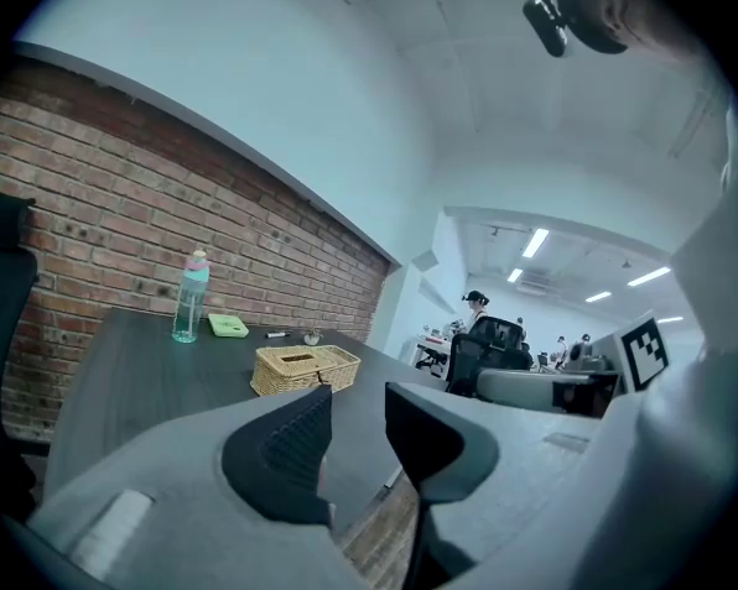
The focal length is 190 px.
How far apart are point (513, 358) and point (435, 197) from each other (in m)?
1.536

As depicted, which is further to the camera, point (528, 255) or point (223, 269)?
point (528, 255)

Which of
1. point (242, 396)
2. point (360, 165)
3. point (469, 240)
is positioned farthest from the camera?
point (469, 240)

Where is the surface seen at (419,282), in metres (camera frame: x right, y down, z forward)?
(0.533, -0.132, 1.946)

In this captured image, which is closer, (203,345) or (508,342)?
(203,345)

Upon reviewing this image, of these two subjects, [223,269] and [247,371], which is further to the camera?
[223,269]

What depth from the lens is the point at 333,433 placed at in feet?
1.115

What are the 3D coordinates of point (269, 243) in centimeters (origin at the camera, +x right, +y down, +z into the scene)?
(-46.2, -24.2, 78.7)

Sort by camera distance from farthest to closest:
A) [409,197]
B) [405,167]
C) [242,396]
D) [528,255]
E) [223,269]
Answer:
1. [528,255]
2. [409,197]
3. [405,167]
4. [223,269]
5. [242,396]

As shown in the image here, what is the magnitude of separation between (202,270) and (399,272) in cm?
149.4

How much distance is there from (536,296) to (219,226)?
6.818 meters

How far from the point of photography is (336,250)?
114.7 centimetres

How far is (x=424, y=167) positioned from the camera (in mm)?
1619

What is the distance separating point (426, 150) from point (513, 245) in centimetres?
324.0

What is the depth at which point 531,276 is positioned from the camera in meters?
4.440

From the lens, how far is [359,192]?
39.14 inches

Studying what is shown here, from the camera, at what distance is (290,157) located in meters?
0.616

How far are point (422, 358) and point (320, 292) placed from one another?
3135mm

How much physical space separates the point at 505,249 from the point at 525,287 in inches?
77.51

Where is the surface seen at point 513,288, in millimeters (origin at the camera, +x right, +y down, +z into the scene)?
(4368, -180, 4873)

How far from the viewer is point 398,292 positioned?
1679 millimetres

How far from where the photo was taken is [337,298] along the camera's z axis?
126.7 centimetres

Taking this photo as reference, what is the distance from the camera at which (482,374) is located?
140mm
